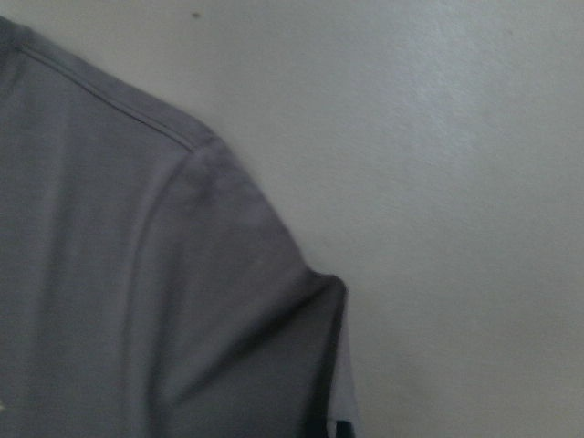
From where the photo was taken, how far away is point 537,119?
0.208 m

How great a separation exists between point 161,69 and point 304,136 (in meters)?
0.089

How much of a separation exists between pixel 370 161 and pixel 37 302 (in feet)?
0.607

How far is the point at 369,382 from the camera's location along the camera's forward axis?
0.196 metres

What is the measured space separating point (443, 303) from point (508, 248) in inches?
1.60

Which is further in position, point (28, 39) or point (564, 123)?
point (28, 39)

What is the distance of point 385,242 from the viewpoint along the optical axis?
20.6cm

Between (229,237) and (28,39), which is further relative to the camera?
(28,39)

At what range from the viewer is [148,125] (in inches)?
8.95

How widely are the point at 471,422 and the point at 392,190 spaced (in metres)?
0.112

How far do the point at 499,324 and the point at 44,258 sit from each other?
0.229m

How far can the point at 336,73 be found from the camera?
222 millimetres

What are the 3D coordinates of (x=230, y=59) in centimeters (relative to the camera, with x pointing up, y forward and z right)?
(8.6, 22.9, -3.4)

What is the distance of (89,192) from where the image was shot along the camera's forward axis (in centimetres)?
22.4

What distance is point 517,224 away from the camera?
201 mm

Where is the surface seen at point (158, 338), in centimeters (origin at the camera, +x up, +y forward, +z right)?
(-6.0, 20.8, -6.6)

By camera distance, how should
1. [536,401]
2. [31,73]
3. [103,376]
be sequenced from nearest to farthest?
1. [536,401]
2. [103,376]
3. [31,73]

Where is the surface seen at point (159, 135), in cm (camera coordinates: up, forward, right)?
(4.4, 22.6, -7.2)

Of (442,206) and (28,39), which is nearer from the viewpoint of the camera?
(442,206)

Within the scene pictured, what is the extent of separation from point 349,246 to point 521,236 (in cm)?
8.1

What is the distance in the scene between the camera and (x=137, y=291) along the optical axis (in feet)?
0.698

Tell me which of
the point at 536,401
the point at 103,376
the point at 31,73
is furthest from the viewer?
the point at 31,73

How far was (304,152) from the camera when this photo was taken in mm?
217
